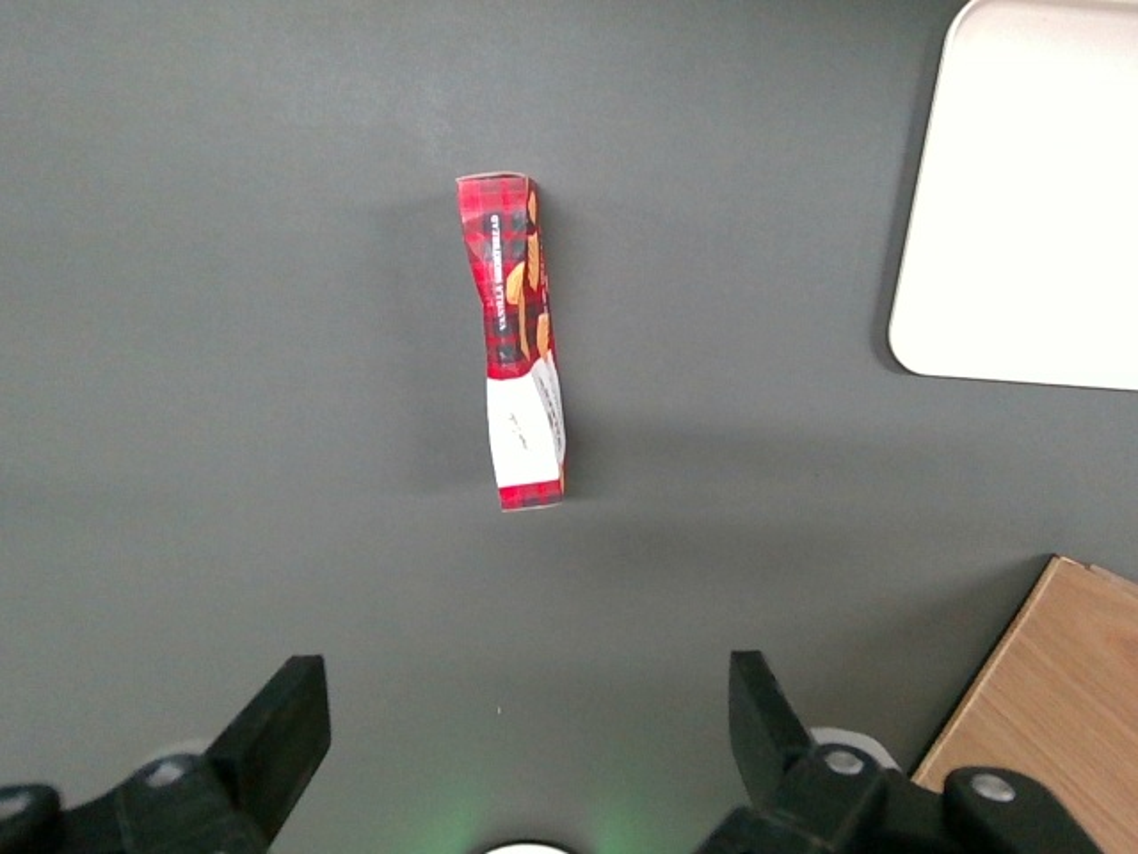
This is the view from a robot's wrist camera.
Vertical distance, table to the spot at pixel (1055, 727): 104 mm
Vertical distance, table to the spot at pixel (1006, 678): 45 mm
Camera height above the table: 520 mm
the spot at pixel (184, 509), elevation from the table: 0 mm
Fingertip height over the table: 376 mm
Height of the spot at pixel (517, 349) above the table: 74 mm
